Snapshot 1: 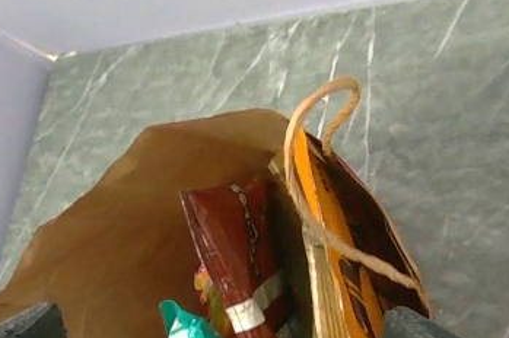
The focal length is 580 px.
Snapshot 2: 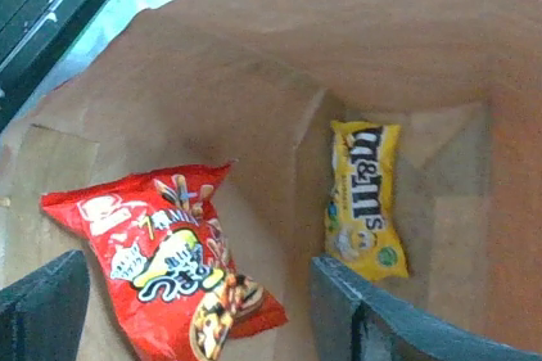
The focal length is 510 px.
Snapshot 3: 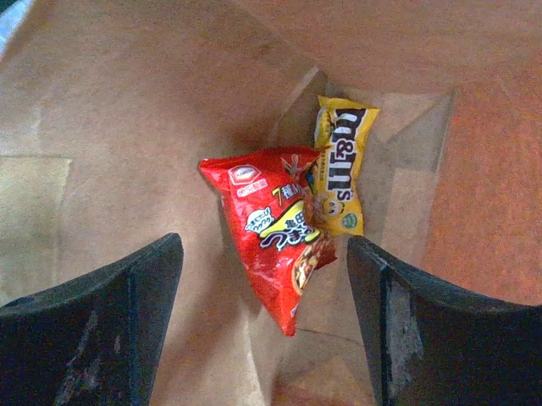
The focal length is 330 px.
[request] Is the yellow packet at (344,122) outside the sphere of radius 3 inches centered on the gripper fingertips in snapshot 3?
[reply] Yes.
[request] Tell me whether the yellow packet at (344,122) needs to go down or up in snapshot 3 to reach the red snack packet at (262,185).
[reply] Down.
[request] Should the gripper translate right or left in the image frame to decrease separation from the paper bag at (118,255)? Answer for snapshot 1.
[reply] Left.
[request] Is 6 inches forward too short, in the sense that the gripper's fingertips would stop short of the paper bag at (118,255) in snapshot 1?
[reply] Yes.
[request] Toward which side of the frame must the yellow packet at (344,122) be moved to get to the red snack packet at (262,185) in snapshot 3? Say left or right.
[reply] Left.
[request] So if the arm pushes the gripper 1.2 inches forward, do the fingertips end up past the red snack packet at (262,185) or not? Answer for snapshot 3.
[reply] No.
